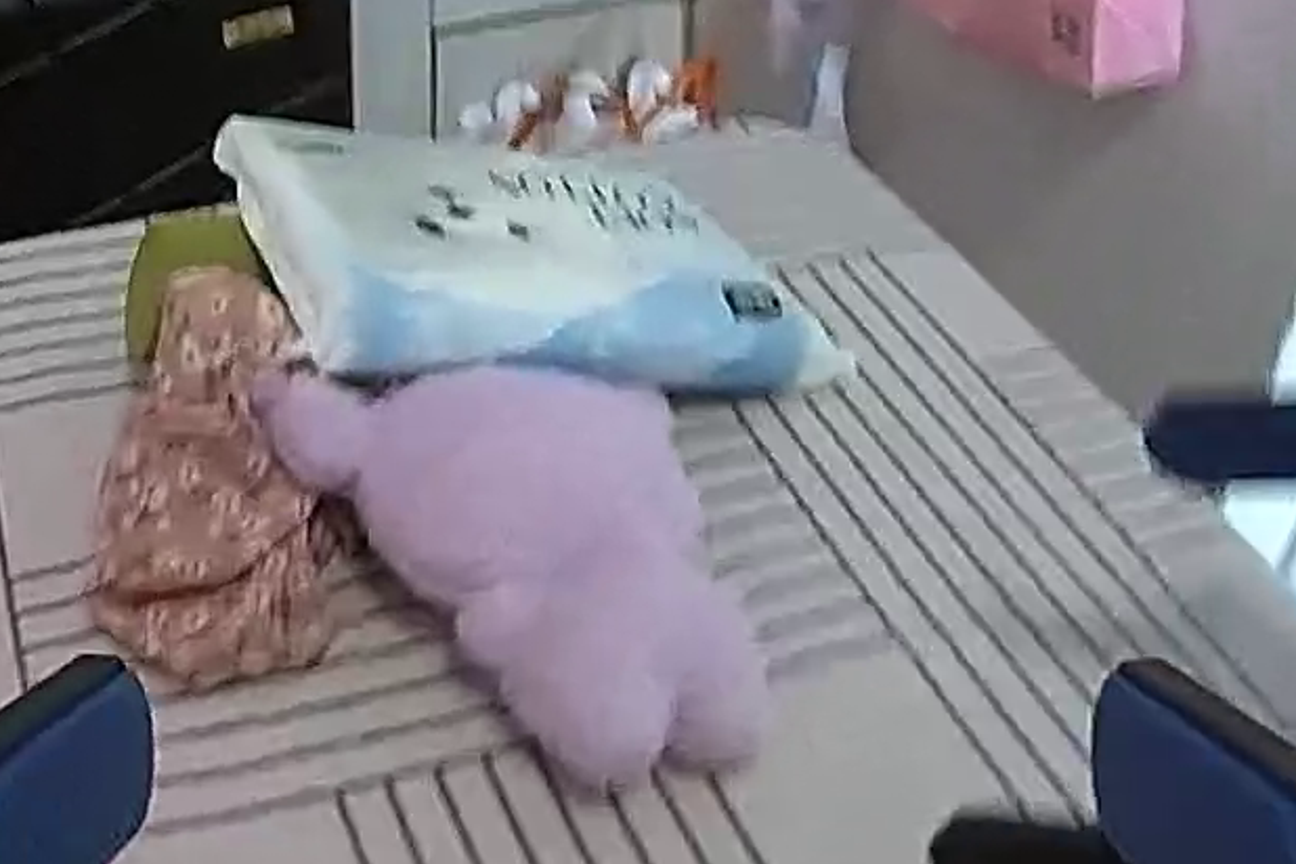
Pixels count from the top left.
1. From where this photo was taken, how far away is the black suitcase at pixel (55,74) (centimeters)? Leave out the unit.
89.0
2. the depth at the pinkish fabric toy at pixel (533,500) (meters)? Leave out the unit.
0.311
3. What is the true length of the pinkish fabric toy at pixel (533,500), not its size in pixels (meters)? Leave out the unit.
0.103
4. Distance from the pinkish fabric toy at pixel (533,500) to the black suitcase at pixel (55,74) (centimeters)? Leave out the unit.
68.4
